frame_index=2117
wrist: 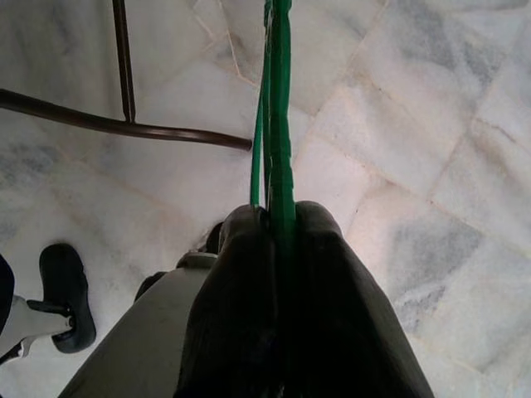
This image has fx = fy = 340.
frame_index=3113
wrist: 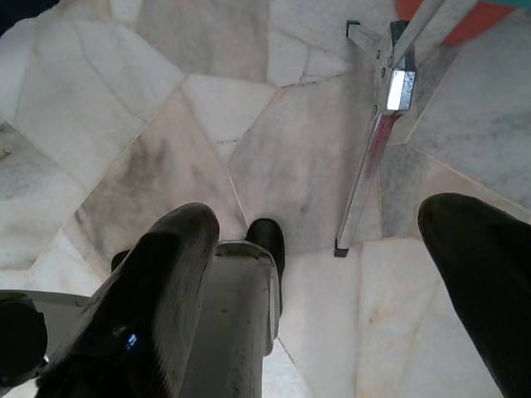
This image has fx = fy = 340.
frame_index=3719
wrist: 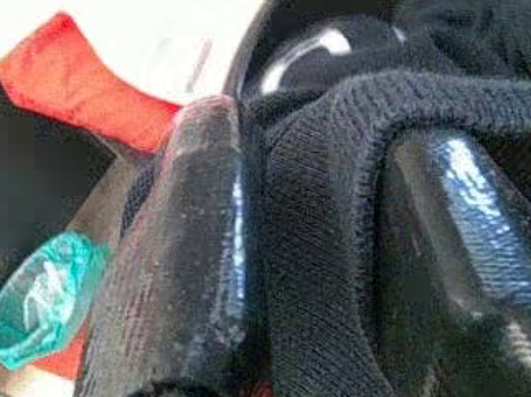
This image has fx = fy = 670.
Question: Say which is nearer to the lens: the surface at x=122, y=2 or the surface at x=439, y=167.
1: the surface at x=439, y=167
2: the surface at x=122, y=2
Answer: 1

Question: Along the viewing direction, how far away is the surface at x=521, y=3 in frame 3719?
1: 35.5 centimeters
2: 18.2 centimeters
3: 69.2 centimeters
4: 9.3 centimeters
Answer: 2

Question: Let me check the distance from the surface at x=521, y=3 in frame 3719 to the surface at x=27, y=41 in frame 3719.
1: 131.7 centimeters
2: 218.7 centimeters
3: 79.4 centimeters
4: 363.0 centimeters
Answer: 3

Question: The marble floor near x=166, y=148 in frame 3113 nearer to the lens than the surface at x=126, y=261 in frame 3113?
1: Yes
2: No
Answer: 2

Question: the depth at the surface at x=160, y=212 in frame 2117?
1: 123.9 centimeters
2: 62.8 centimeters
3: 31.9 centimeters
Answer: 2

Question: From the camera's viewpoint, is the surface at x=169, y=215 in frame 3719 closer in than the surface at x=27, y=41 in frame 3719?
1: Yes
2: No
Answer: 1

